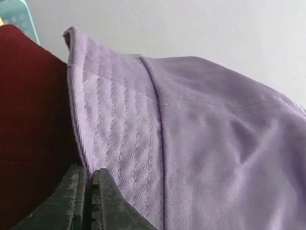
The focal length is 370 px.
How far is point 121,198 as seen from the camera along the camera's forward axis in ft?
0.343

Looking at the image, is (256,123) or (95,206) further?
(256,123)

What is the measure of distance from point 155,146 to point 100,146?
0.032m

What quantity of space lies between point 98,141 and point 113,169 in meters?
0.014

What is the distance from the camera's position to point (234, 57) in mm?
808

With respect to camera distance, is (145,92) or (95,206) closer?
(95,206)

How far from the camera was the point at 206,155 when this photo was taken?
0.624ft

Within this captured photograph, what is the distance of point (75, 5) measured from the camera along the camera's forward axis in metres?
0.767

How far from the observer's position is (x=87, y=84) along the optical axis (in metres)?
0.163

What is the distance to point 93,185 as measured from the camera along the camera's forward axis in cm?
11.7

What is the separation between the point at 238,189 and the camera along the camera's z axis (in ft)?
0.621

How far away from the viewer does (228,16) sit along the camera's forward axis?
0.793 meters

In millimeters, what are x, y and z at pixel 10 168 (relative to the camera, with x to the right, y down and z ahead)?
(-61, 23, 150)

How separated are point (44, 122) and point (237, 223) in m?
0.103

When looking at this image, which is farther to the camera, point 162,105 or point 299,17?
point 299,17

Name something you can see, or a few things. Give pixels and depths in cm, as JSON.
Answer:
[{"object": "maroon hat", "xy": [10, 129], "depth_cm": 15.8}]

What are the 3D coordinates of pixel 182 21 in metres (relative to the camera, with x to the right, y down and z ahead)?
(0.058, -0.192, 0.788)

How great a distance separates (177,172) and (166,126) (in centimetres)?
2.3
